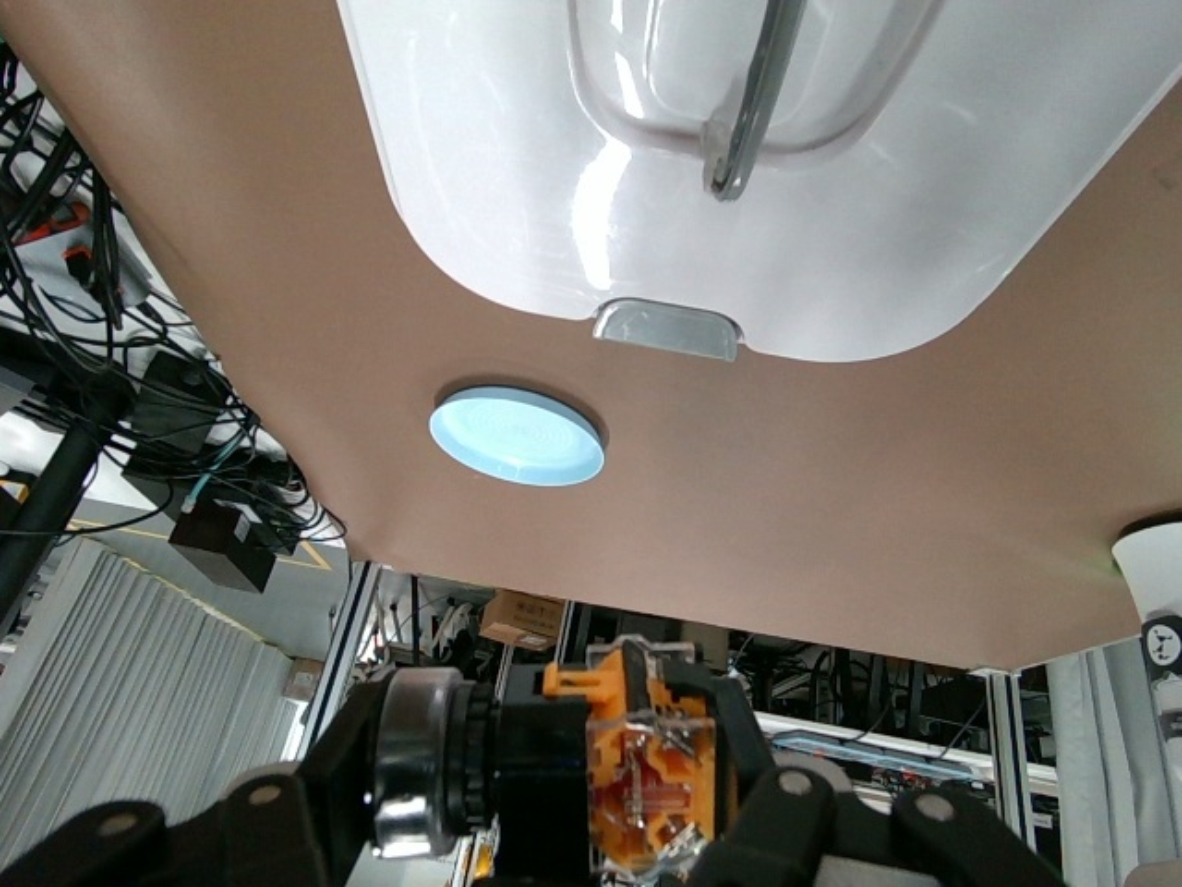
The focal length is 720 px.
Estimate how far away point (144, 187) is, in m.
0.521
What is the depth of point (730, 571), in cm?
103.5
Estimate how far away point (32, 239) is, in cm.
56.8
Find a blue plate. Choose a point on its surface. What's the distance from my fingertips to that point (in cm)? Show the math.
Where the fingertips would meet: at (548, 706), depth ~ 16.4 cm
Blue plate: at (519, 435), depth ~ 75.4 cm
Forward = object depth - fingertip depth = 75.4 - 16.4 = 59.0 cm
Right of the fingertips ~ -6.8 cm
Down from the fingertips ~ -7.2 cm
Straight-line distance = sqrt(forward**2 + right**2 + down**2) = sqrt(59.0**2 + (-6.8)**2 + (-7.2)**2) = 59.8 cm
